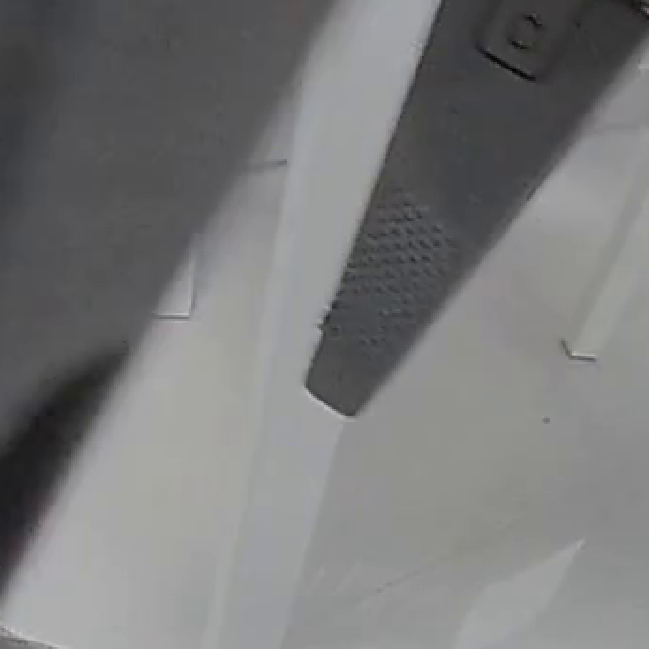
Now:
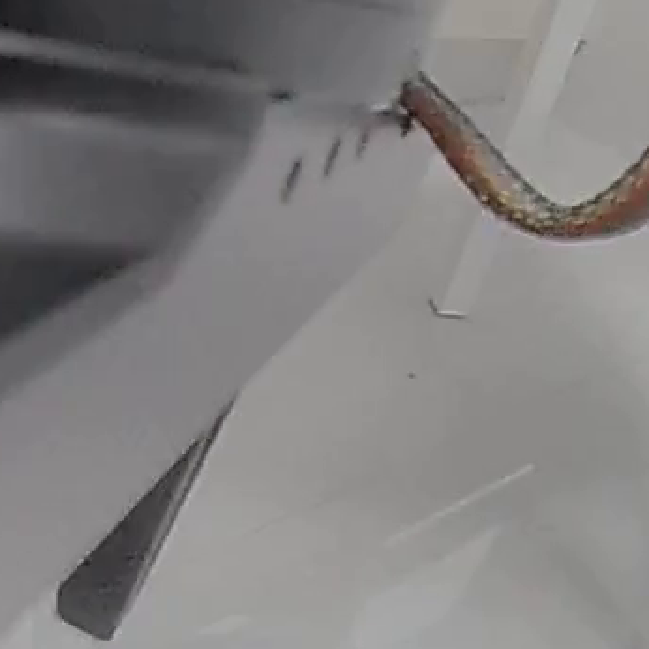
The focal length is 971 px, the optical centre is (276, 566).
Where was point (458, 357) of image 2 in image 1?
[592, 400]
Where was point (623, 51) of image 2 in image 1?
out of view
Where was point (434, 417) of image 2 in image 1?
[570, 462]
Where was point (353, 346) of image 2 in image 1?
[490, 386]
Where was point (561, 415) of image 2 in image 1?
out of view
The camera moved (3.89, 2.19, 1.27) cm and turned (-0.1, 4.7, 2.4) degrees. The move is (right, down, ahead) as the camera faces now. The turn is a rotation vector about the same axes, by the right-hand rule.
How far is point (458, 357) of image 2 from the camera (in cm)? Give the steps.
In image 1: (592, 400)
Lens distortion: too large to triangulate
Estimated depth: about 72.9 cm
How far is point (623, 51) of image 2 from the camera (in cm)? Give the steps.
In image 1: out of view, so can't triangulate
Estimated depth: about 111.7 cm
